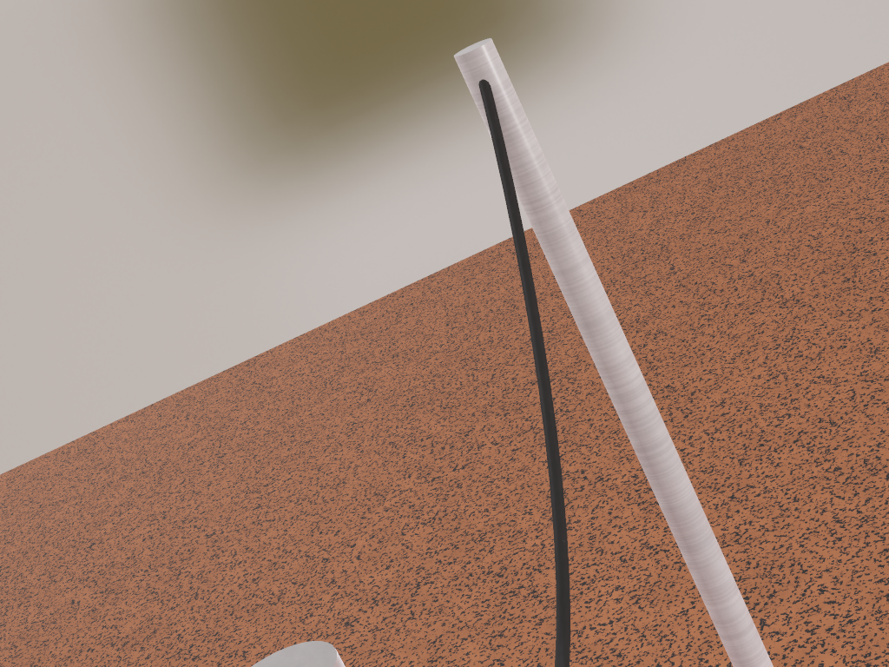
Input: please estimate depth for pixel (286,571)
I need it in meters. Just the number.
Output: 3.29
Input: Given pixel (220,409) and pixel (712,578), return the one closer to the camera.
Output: pixel (712,578)
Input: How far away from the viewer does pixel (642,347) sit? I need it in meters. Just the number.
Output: 3.56
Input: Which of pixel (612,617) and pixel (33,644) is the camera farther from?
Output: pixel (33,644)
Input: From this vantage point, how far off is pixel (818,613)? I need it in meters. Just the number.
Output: 2.27
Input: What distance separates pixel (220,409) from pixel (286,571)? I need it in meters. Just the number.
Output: 1.40
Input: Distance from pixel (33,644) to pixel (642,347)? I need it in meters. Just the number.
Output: 1.53
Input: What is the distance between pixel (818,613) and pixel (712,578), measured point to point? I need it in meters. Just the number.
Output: 1.64
